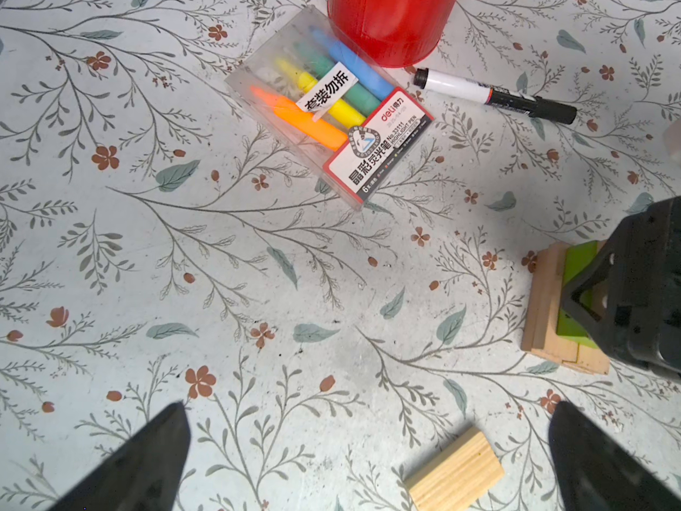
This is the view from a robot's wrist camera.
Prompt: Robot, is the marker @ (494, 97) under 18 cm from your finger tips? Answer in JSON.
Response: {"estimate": false}

